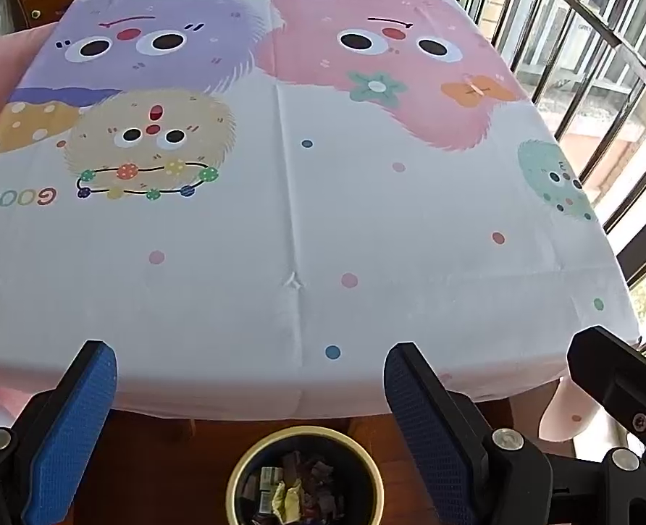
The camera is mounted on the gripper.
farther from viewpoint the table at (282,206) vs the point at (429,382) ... The table at (282,206).
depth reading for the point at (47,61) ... 47.7 cm.
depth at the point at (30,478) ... 6.1 cm.
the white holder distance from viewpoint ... Not found.
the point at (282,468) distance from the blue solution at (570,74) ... No blue solution visible.
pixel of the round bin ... (305,497)
